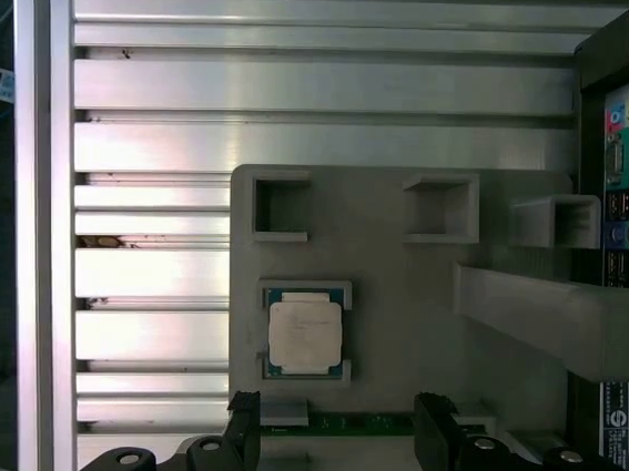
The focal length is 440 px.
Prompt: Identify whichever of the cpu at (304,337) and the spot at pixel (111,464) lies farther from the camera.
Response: cpu at (304,337)

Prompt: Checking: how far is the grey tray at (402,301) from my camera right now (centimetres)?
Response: 27.6

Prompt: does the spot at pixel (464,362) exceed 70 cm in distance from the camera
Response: No.

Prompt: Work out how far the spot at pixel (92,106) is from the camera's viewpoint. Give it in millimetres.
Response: 275

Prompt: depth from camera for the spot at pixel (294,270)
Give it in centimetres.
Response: 27.4

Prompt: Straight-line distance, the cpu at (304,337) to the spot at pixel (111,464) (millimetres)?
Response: 171

